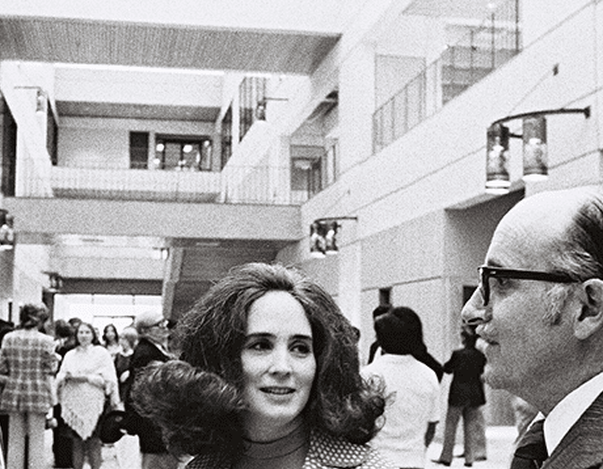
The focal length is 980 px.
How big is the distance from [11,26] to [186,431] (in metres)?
19.7

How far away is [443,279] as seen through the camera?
14.9 metres

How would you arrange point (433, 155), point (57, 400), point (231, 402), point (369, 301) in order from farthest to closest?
point (369, 301) → point (433, 155) → point (57, 400) → point (231, 402)

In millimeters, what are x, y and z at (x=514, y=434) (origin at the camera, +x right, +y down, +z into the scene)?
(3213, 3020, 14794)

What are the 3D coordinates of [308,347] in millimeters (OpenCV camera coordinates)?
(16, 256, 2200)

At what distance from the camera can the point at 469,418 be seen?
477 inches

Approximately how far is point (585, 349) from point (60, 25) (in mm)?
19863

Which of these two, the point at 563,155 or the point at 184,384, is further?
the point at 563,155

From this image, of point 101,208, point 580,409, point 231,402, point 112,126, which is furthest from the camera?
point 112,126

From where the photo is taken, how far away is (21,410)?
840cm

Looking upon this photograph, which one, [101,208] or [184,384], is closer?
[184,384]

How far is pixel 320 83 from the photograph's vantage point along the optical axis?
22.5 m

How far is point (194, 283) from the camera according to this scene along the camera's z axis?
28.3 meters

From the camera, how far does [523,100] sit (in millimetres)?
12152

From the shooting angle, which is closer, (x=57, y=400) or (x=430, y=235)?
(x=57, y=400)

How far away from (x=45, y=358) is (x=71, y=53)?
49.9 ft

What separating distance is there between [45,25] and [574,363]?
20185 millimetres

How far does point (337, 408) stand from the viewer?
2.16 meters

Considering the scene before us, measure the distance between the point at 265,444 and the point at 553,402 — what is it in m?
0.79

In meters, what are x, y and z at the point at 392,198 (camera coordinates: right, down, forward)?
(1.60, -0.63, 17.33)

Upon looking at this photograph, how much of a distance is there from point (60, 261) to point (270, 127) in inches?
571

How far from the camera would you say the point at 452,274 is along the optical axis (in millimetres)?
14928

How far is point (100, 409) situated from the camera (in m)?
9.39
